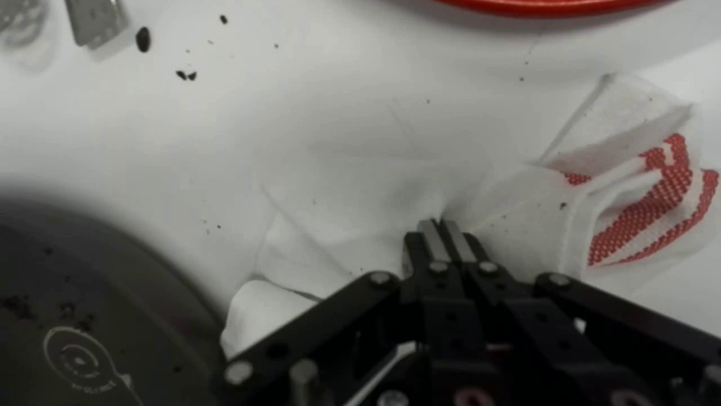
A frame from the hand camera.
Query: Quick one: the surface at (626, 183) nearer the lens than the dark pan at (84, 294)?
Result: yes
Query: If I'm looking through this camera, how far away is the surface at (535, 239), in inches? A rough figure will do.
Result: 6
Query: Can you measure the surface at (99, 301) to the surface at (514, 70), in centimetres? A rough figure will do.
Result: 29
